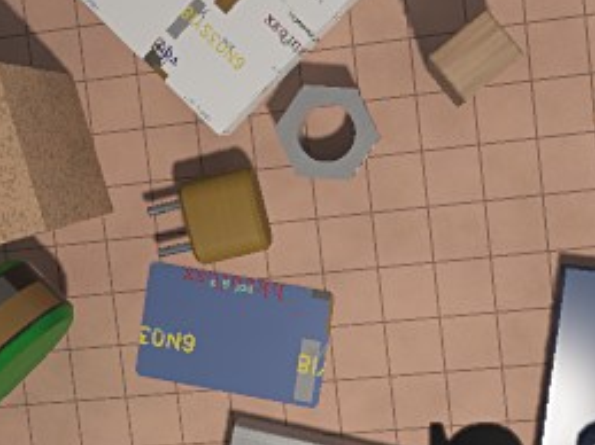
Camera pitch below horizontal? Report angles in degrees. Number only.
81

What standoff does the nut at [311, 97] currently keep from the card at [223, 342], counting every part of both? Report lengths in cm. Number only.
5.0

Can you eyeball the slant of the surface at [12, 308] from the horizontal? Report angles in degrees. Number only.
59

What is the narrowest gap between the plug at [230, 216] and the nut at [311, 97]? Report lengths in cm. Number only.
1.7

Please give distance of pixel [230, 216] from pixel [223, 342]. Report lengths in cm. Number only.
6.5

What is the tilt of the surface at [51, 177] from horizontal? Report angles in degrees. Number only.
90

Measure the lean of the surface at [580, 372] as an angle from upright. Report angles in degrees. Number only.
90

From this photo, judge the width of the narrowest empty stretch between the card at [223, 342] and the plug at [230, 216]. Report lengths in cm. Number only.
0.7

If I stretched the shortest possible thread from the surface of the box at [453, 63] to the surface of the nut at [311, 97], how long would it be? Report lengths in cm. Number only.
3.0

